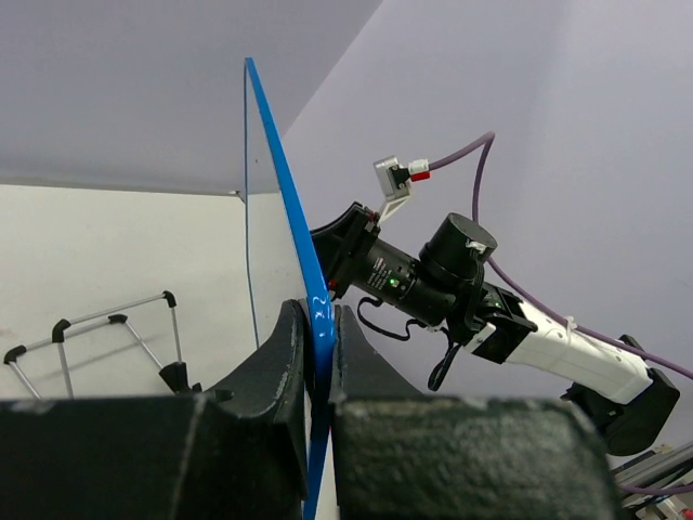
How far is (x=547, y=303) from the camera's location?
0.84 meters

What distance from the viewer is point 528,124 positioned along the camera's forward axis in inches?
32.58

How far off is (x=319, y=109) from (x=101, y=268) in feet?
2.05

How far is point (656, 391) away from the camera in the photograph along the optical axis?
18.85 inches

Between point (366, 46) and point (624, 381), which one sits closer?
point (624, 381)

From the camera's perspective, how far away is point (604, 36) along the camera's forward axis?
0.76 m

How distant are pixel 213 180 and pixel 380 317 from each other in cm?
52.2

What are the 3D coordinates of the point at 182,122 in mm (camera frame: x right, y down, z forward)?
(-316, -277, 828)

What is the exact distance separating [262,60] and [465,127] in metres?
0.43

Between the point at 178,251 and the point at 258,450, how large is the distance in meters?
0.80

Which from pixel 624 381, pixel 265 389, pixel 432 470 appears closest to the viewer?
pixel 432 470

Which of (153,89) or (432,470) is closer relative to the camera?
(432,470)

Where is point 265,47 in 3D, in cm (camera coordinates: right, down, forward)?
(-15.2, -42.2, 82.1)

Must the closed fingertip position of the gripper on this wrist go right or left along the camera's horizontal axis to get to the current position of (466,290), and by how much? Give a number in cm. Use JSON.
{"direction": "right", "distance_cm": 12.8}

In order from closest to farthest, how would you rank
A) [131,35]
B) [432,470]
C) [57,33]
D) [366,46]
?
[432,470], [57,33], [131,35], [366,46]

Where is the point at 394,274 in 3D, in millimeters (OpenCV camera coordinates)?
(50, 10, 426)

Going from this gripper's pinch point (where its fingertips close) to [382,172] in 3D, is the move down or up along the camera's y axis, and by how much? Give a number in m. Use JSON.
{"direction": "up", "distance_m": 0.106}

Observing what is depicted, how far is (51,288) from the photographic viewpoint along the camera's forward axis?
567 millimetres

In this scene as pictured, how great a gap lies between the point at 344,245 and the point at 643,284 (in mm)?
649

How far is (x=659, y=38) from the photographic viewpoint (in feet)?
2.36

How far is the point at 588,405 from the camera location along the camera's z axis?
53.2 cm

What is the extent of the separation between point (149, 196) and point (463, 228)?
68.1cm

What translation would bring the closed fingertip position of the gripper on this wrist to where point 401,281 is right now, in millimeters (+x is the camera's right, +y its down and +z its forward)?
(62, -1, 277)

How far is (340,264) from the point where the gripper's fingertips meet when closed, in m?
0.27

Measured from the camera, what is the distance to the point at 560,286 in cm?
82.7

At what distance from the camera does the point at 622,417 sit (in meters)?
0.50

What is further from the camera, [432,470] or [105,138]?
[105,138]
